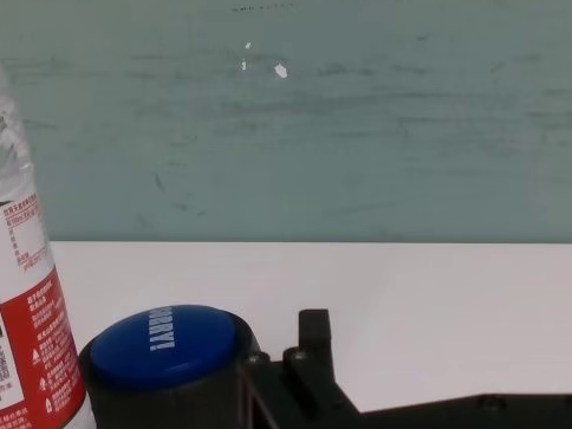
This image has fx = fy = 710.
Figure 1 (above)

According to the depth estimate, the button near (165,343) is 0.307 m from the camera.
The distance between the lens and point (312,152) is 0.497 m.
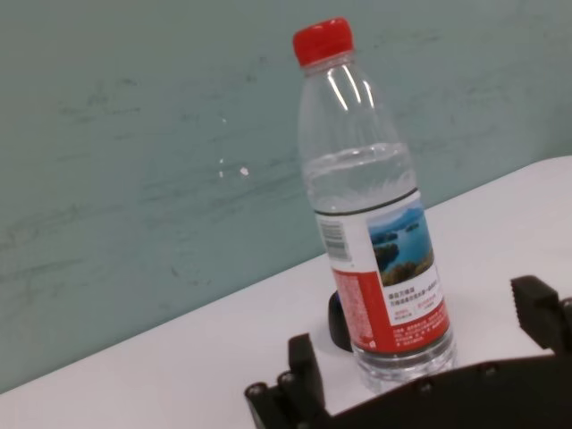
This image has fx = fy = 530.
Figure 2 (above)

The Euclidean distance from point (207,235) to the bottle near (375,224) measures 0.311 m.
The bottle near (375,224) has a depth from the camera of 0.291 m.
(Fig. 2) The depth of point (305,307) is 0.504 m.
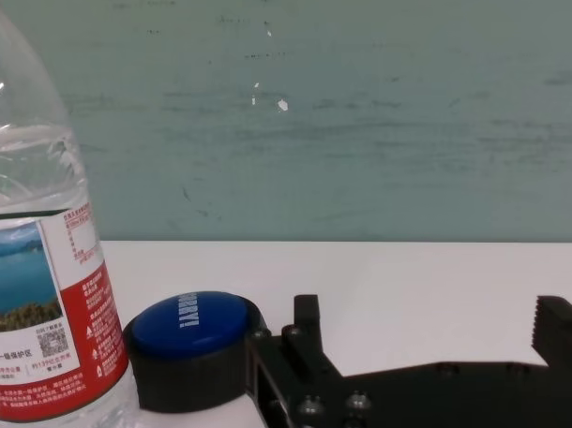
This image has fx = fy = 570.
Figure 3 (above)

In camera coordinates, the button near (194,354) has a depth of 0.284 m.
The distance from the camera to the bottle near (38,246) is 0.221 m.
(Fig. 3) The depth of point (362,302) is 0.393 m.
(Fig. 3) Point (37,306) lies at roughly 0.225 m from the camera.
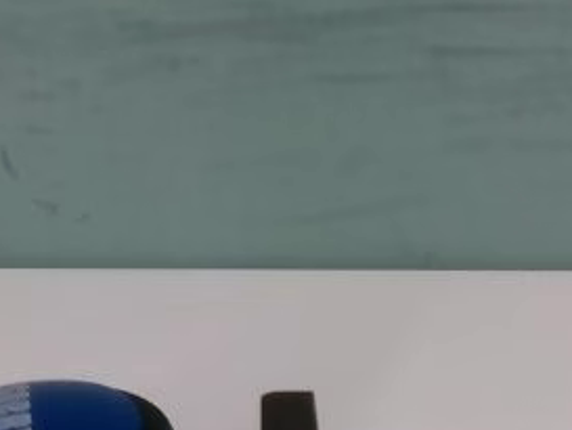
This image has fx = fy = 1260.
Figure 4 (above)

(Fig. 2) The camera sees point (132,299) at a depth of 0.544 m.
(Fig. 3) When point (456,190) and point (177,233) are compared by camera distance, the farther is point (177,233).
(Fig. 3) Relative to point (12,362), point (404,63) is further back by 0.219 m.
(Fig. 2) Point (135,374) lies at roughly 0.465 m from the camera.
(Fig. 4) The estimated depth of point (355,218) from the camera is 0.504 m.
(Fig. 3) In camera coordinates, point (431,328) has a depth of 0.349 m.
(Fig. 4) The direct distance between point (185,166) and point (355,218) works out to 0.073 m.
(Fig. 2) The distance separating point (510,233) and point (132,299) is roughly 0.389 m.
